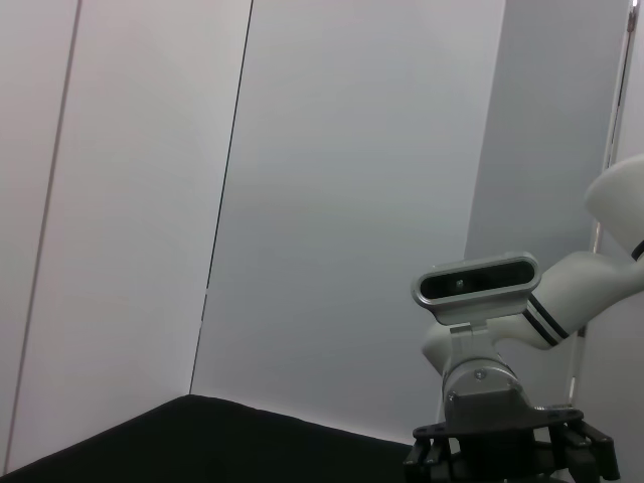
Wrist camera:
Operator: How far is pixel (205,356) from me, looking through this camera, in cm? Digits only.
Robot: 97.7
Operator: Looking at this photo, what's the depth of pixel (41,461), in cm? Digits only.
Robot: 62.6
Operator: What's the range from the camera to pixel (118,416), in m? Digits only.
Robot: 0.774
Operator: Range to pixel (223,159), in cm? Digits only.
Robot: 98.7
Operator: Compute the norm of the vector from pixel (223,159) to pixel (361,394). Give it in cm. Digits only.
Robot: 43.0
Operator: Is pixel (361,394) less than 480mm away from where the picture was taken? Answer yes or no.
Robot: no
